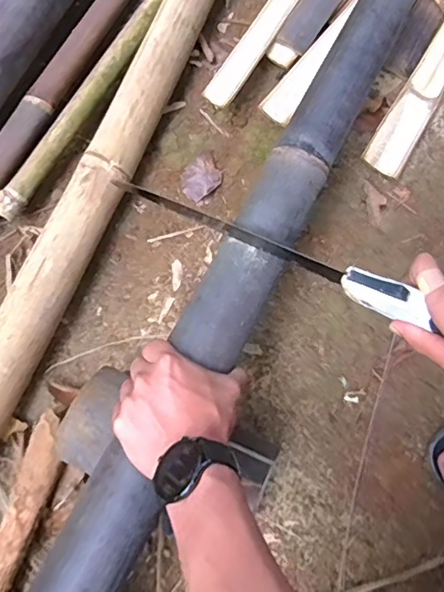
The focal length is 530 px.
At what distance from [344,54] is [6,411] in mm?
547

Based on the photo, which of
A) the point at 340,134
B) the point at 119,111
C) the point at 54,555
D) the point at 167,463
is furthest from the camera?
the point at 119,111

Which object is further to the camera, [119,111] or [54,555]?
[119,111]

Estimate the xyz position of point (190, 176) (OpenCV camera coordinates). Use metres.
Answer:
(-0.040, -0.165, 0.703)

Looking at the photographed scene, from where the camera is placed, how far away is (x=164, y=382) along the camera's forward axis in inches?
18.53

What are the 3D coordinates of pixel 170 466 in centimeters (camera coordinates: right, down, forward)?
(-3.5, 12.3, 43.6)

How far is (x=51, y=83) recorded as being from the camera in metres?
0.713

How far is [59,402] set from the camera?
2.168ft

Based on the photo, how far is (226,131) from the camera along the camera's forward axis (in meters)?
0.721

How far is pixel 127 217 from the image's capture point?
72.0 cm

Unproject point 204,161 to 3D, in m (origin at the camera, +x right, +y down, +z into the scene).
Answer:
(-0.021, -0.186, 0.701)

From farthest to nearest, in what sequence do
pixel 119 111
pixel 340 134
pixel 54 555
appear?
pixel 119 111 → pixel 340 134 → pixel 54 555

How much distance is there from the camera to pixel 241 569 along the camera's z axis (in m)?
0.354

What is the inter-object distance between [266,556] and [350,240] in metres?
0.411

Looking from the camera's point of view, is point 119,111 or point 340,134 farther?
point 119,111

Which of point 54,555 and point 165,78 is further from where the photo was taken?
point 165,78

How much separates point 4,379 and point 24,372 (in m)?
0.022

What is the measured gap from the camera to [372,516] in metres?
0.615

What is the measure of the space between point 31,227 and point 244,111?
330 mm

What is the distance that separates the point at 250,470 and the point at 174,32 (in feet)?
1.787

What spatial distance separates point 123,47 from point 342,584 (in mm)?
704

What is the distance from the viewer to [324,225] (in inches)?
26.90

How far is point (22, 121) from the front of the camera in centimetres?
70.9
